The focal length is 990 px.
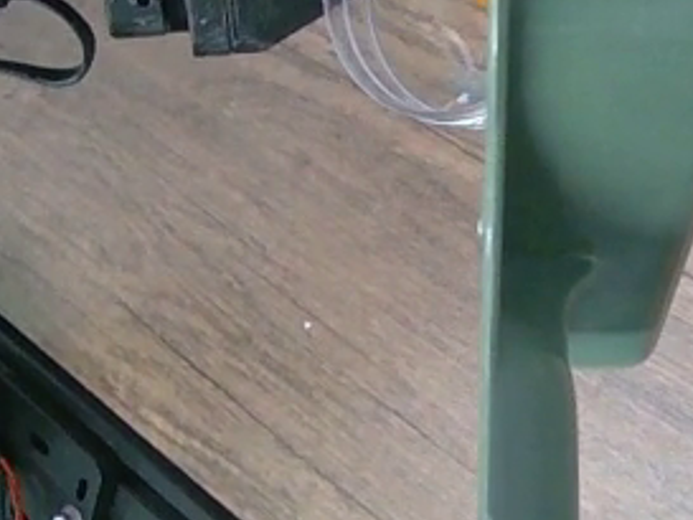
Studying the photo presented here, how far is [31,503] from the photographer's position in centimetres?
48.9

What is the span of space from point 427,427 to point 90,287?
0.192 m

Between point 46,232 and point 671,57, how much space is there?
17.37 inches

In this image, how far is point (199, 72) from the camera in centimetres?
42.1

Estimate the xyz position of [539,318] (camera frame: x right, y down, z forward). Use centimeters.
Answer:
(1.9, 0.6, 9.4)

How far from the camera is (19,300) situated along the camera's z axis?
50.8 cm

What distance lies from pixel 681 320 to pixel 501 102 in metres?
0.224

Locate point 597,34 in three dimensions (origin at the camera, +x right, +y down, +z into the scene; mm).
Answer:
(21, -19, 81)

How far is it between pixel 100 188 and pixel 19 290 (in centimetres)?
7.9

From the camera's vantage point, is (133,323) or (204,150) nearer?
(204,150)

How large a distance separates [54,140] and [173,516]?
7.12 inches

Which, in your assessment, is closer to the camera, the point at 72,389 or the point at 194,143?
the point at 194,143

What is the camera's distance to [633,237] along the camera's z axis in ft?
0.323

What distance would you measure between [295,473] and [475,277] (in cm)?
11.6

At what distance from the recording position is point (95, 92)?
465 millimetres

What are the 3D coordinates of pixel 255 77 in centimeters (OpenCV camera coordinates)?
(-3.4, -7.2, 40.1)

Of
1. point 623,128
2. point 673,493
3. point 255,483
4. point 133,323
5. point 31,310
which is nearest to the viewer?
point 623,128

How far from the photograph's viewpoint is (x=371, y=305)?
367 millimetres

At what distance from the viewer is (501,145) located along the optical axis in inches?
3.49

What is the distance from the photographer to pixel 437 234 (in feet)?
1.137

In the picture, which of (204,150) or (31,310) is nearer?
(204,150)

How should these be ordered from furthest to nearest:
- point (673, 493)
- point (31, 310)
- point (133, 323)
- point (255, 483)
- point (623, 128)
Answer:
point (31, 310) > point (133, 323) > point (255, 483) > point (673, 493) > point (623, 128)

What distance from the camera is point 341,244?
37.5cm
